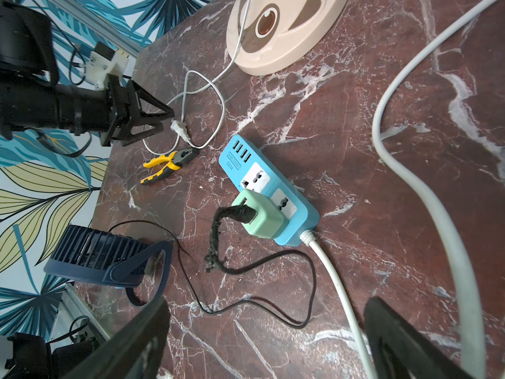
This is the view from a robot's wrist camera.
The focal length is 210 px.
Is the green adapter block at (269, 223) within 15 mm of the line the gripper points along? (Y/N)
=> N
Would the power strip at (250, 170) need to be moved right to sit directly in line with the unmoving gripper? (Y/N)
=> Y
